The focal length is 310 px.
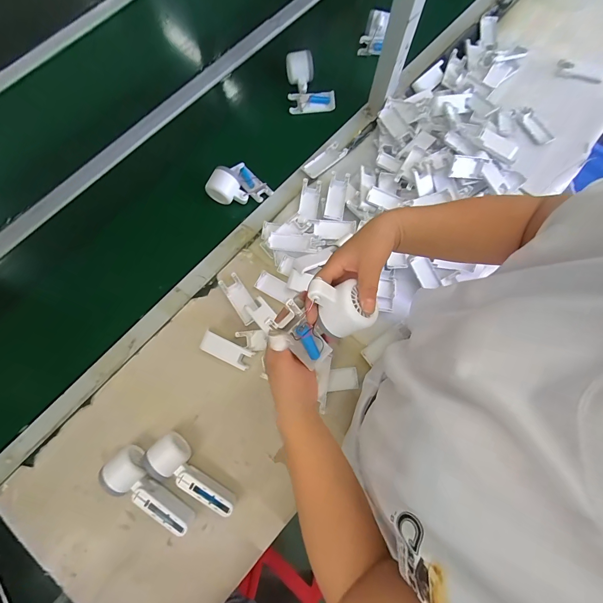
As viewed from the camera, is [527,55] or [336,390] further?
[527,55]

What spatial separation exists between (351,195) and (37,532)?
821 millimetres

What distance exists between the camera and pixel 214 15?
1024 millimetres

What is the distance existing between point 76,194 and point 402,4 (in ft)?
2.785

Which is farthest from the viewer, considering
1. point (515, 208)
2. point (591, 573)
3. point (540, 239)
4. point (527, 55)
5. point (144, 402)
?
point (527, 55)

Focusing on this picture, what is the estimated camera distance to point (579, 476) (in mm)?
160

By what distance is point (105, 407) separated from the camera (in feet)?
1.804

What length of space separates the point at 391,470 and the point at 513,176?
2.159ft

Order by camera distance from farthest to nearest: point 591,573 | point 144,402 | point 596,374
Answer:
point 144,402
point 596,374
point 591,573

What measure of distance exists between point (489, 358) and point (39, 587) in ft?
2.457

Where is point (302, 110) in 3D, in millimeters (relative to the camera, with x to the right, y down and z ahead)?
(2, -444, 710)

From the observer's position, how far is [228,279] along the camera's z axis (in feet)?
2.008

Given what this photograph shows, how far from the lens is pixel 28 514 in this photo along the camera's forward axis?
0.505 meters

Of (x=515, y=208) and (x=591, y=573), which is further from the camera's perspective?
(x=515, y=208)

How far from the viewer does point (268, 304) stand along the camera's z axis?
23.42 inches

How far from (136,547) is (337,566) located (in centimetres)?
40.6

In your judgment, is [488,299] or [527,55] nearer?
[488,299]

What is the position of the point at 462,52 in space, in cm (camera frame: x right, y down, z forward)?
(38.1, -59.0, 72.3)

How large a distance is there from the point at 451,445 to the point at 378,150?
0.621 meters

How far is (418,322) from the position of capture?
38.4cm

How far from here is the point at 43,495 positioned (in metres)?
0.511

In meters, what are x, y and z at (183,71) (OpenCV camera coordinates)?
(-0.437, -0.853, 1.136)

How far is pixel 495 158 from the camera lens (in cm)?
61.9
